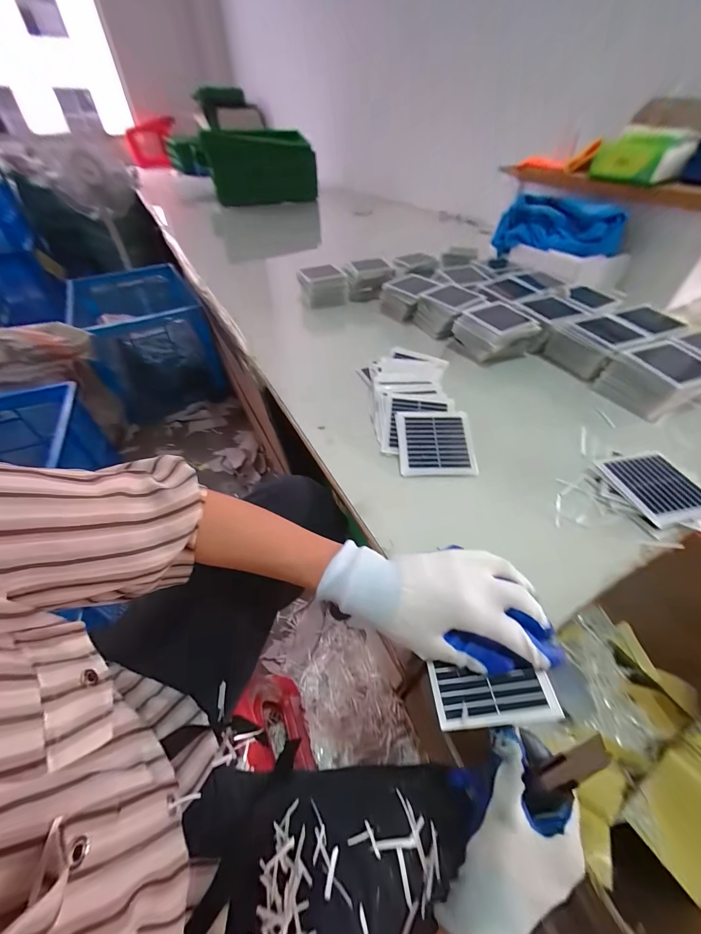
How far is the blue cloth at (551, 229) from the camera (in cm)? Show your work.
Edge pixels: (497, 224), (626, 225)
Actual size ≈ 30.3 cm
Size in the image = √((626 − 497)² + (225 − 224)²) = 129 px
Focal length ≈ 320 px
Depth = focal length × actual size / size in the image = 320 × 30.3 / 129 = 75.2 cm
